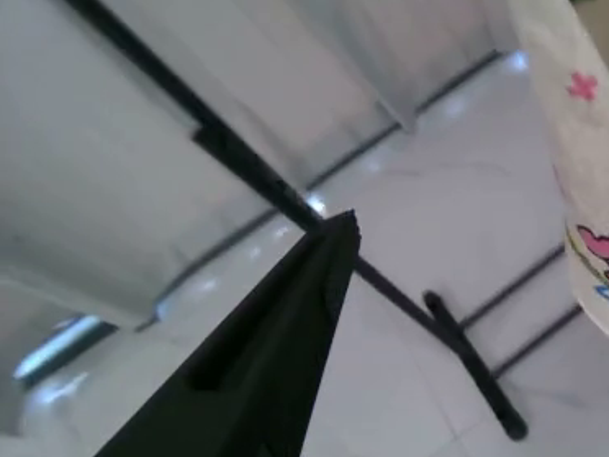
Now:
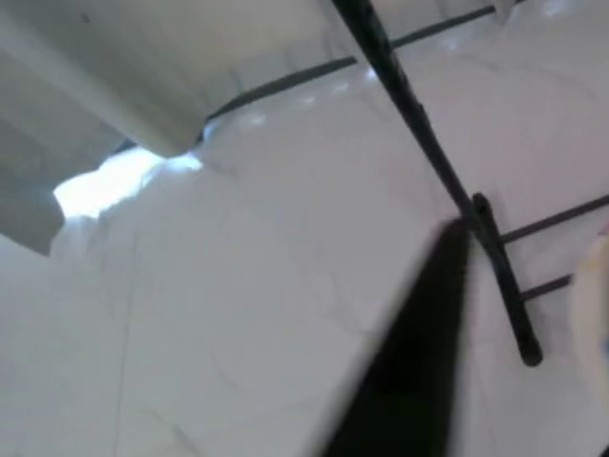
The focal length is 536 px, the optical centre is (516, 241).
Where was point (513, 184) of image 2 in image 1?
[457, 272]
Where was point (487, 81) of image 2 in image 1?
[410, 187]
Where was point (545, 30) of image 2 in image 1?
[451, 128]
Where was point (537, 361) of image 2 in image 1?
[523, 433]
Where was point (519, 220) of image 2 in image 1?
[473, 301]
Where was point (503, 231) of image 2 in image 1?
[459, 319]
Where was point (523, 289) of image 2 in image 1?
[491, 367]
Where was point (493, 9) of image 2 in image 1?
[399, 124]
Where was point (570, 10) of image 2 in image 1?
[468, 105]
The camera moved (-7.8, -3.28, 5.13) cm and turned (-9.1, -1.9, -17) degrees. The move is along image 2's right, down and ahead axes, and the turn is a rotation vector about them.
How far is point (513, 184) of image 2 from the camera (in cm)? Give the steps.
In image 1: (457, 272)
Lens distortion: small
Corrected for the turn = (457, 272) rotated by (9.1, 1.9, 17) degrees = (481, 172)
Parallax in x = 481 - 513 = -32 px
Pixels from centre = 481 - 516 = -35 px
Depth = (focal length × move right - pixels from centre × move ahead) / parallax = (536 × (-7.8) - (-35) × 5.13) / (-32) = (-4180.8 - (-179.55)) / (-32) = -4001.25 / (-32) = 125.0 cm
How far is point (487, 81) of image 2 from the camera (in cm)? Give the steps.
In image 1: (410, 187)
Lens distortion: small
Corrected for the turn = (410, 187) rotated by (9.1, 1.9, 17) degrees = (459, 73)
Parallax in x = 459 - 487 = -28 px
Pixels from centre = 459 - 516 = -57 px
Depth = (focal length × move right - pixels from centre × move ahead) / parallax = (536 × (-7.8) - (-57) × 5.13) / (-28) = (-4180.8 - (-292.41)) / (-28) = -3888.39 / (-28) = 138.9 cm
